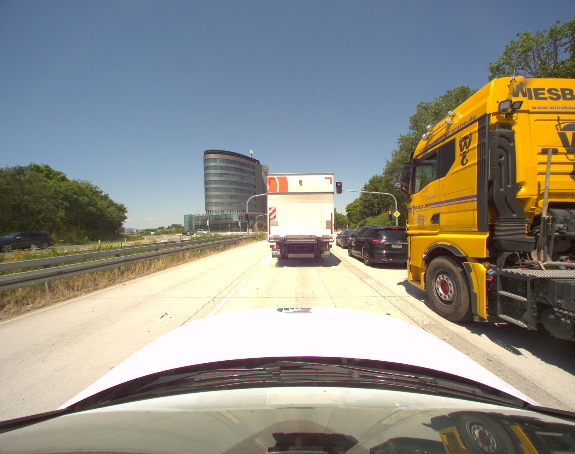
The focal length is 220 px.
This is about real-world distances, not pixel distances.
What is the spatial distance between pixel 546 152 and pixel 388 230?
5.36 metres

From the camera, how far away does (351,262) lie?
943cm

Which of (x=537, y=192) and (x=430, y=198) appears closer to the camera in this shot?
(x=537, y=192)

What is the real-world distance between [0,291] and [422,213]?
830 centimetres

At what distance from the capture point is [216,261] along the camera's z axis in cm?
1037

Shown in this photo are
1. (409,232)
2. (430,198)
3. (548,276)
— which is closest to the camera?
(548,276)

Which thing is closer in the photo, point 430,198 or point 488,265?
point 488,265

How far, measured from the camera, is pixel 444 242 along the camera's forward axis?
3.63 meters

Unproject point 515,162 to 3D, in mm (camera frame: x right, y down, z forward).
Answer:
(3074, -860, 2947)

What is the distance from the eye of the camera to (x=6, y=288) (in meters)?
4.22

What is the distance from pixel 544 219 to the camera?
116 inches

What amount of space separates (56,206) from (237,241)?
85.5ft

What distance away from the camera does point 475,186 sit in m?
3.07

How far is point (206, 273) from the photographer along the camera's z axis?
7.43m

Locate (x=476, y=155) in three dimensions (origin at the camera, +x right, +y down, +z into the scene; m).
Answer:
(2.63, -0.99, 3.05)

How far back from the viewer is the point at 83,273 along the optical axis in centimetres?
573

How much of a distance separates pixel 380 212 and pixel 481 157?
50739 mm

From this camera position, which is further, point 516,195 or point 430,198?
point 430,198

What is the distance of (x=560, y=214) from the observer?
292 centimetres

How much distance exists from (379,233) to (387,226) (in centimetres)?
42

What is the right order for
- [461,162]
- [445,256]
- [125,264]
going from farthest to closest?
[125,264]
[445,256]
[461,162]

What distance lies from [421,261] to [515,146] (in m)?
2.31

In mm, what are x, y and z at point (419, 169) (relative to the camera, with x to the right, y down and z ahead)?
(2671, -1156, 4491)
